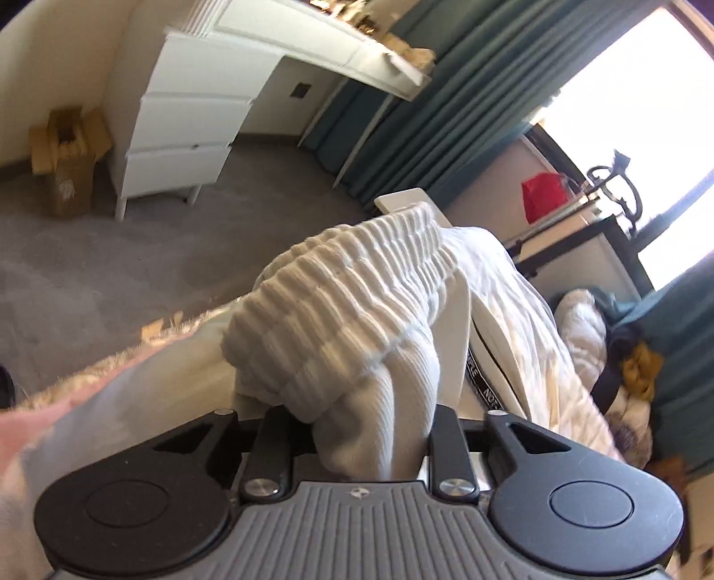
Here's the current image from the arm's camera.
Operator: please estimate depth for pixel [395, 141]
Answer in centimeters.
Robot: 150.7 cm.
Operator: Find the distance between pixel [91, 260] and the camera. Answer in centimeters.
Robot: 73.4 cm.
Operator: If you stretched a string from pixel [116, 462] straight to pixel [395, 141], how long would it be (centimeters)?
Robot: 170.9 cm.
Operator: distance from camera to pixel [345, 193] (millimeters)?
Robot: 1735 mm.
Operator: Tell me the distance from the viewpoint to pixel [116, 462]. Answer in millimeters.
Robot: 57 mm.
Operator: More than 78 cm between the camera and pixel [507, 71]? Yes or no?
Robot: Yes.
